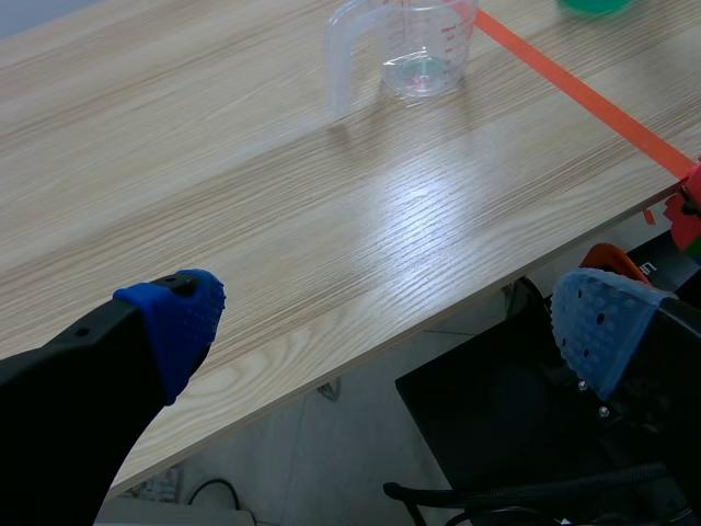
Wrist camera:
The depth of the spot at [588, 54] is 14.9 inches.
The range from the camera to the spot at [625, 50] is 14.8 inches.
From the viewpoint of this photo, the spot at [49, 228] is 14.2 inches away.
Seen from the camera, the spot at [466, 204] lies at a depth of 12.4 inches.
Seen from the camera, the spot at [482, 95] lies at a depth of 14.5 inches.
Measured point to point, the spot at [184, 500] and the spot at [466, 204] are 37.2 inches apart.
In this image, the depth of the spot at [184, 500] is roughly 36.8 inches.
